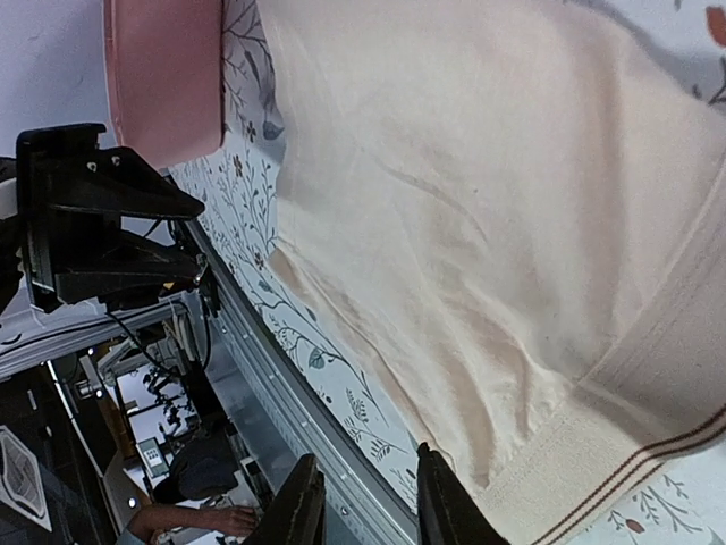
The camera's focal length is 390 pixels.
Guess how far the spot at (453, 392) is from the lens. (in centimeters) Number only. 14.9
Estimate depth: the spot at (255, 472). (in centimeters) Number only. 74.5
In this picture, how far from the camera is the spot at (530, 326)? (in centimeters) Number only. 11.0
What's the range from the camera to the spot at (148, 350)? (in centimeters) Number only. 130.5
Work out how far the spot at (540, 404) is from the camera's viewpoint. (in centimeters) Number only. 11.2
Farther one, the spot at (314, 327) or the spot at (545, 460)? spot at (314, 327)
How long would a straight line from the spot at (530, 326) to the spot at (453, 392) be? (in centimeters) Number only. 5.2
